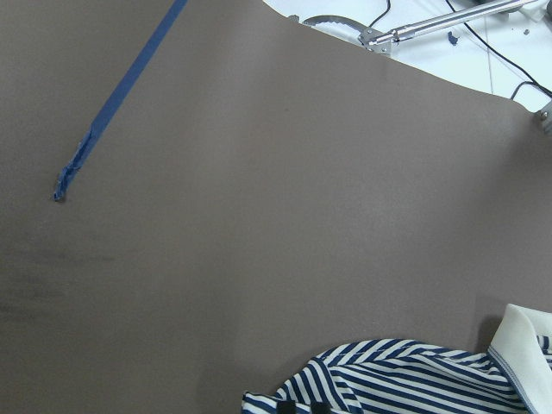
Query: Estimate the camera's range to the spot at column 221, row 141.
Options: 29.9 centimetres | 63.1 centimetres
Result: 29.9 centimetres
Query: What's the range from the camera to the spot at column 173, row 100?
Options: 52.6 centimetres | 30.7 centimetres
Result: 30.7 centimetres
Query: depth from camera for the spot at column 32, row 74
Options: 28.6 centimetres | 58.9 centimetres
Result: 28.6 centimetres
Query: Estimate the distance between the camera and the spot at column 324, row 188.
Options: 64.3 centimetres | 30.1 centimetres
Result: 30.1 centimetres
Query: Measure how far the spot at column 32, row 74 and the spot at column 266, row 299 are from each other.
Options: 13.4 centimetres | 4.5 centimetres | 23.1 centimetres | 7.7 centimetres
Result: 23.1 centimetres
